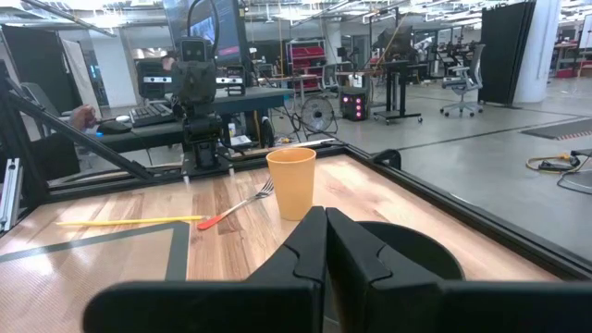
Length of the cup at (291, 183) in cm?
about 12.4 centimetres
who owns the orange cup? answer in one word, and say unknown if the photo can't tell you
unknown
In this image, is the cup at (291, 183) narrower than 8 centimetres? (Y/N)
Y
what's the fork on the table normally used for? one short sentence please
it's used for picking up and eating food.
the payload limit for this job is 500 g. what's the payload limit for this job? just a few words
500 g
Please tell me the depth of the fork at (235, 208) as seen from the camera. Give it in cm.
about 56.2 centimetres
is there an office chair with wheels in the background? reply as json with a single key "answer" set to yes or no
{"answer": "yes"}
